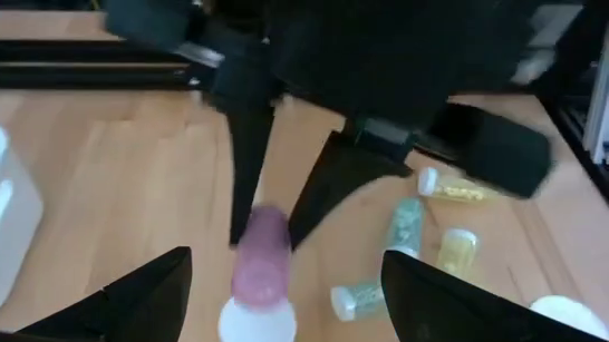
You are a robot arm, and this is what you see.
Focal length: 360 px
TCP lateral offset to the round white cap at (x=560, y=308) (centimetres; count right as positive) = 17.3
finger-to-pink bottle gap (centimetres) = 7.2
the round white cap at (x=560, y=308) forward offset from the gripper tips along the approach axis (centimetres) = 8.5
